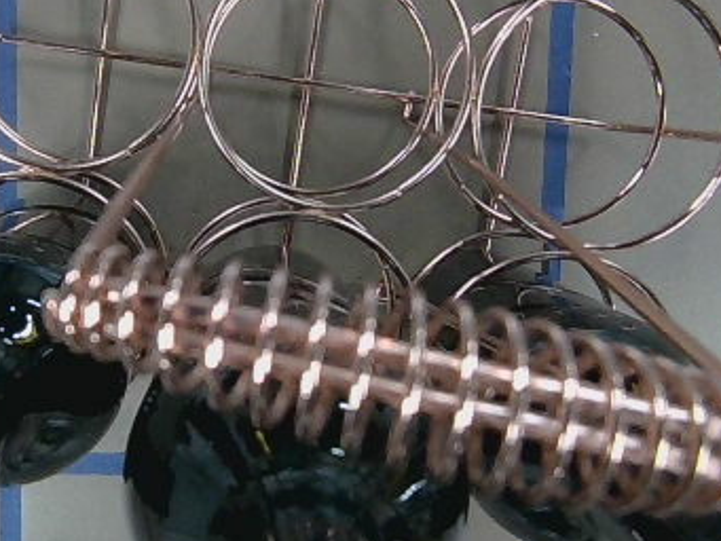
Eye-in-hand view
Point column 662, row 83 and the coiled handle at column 415, row 368: which is further from the camera? Reply in plain English.
Point column 662, row 83 is further away.
Find the depth of point column 407, row 362. A rough figure will do. Reply in plain English.
170 mm or so.
So which is further, point column 533, row 516 or point column 178, row 134? Reply in plain English.
Looks like point column 178, row 134.
How much farther off is point column 404, row 20 than point column 318, row 463? A rough figure will do. Reply in plain English.
Just about 245 mm.
Along the viewing direction, how far away is point column 91, row 151? A rough figure will do. Reply in plain English.
It's 407 mm away.
Could you tell me how far apart point column 318, row 463 and the coiled handle at column 415, row 368 really are? A rough figure will do. Reply in plain English.
Estimated: 25 mm.
